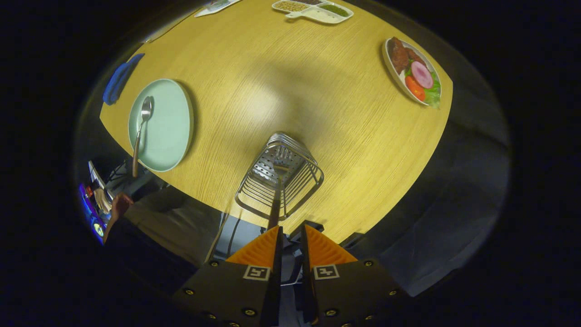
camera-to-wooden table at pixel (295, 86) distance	8 in
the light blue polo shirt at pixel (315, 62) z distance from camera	no light blue polo shirt in this image
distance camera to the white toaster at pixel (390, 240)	not in view
